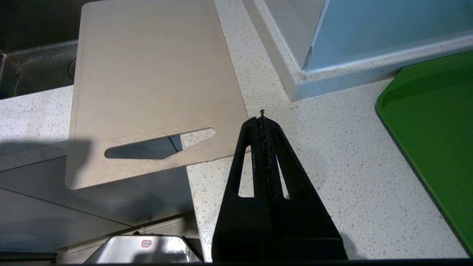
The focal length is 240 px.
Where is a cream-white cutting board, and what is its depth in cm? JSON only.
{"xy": [147, 73], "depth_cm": 36.5}
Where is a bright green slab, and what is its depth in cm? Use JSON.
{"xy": [435, 129], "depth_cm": 31.7}
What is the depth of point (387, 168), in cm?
29.1
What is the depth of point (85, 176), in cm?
29.5
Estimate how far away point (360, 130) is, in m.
0.32
